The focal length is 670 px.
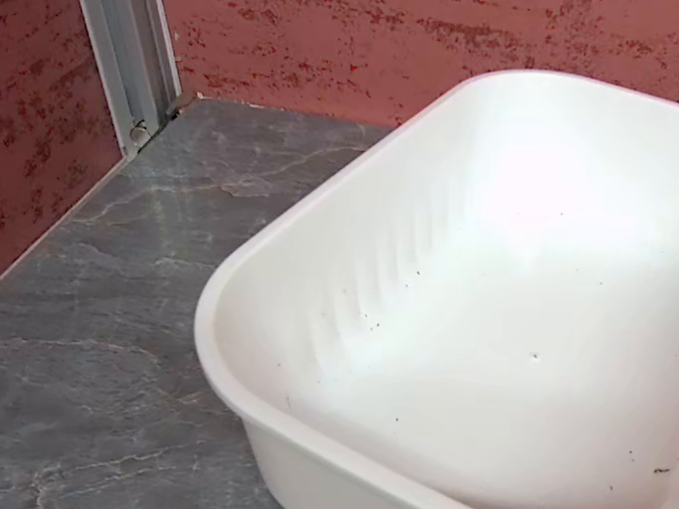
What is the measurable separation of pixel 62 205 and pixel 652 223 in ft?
1.157

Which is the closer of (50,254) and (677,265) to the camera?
(677,265)

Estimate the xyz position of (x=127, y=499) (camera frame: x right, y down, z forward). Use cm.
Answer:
(-6.8, 7.8, 23.3)

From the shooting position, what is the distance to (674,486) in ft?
0.682

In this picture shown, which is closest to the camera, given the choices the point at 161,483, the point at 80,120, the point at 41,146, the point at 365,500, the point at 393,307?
the point at 365,500

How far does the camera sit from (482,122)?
0.329 metres

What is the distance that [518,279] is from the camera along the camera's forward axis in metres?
0.307

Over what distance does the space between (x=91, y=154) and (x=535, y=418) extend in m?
0.352

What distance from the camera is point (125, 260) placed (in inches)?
13.27

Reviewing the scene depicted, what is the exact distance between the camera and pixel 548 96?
0.328 metres

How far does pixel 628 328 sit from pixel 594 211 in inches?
3.08

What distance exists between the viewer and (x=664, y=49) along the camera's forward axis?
1.270ft

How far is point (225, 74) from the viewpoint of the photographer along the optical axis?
49.7 cm

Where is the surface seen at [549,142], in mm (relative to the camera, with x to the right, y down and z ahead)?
(107, -52, 336)

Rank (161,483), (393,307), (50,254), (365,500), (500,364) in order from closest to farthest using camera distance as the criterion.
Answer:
1. (365,500)
2. (161,483)
3. (500,364)
4. (393,307)
5. (50,254)

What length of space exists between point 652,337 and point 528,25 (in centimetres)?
21.2

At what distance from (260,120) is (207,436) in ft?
0.782

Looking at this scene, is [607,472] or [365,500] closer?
[365,500]

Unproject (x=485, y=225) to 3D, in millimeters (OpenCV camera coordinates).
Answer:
(77, -13, 341)

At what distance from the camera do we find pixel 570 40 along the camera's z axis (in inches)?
15.95

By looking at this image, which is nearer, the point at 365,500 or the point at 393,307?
the point at 365,500

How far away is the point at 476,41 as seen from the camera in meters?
0.425

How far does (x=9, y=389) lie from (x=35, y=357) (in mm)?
17
